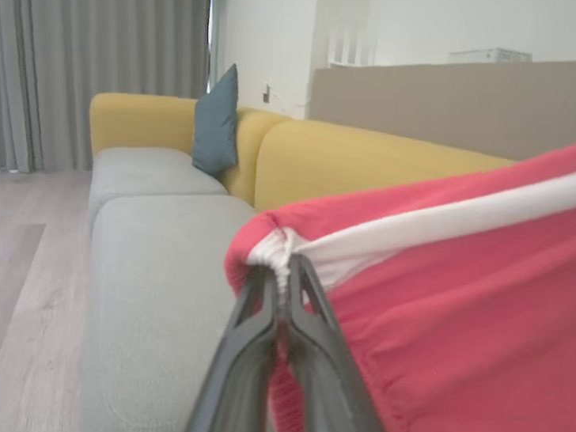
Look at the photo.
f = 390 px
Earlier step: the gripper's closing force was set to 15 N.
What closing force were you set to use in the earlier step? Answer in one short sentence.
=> The closing force was set to 15 N.
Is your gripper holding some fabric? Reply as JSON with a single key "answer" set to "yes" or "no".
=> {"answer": "yes"}
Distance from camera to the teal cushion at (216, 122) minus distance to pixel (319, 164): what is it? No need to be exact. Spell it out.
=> Sixty-six centimetres
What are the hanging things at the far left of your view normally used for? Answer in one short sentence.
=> Curtains are normally used to cover a window and block light.
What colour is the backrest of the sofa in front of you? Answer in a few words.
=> Mustard yellow
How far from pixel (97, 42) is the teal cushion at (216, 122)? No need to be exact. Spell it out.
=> Two hundred three centimetres
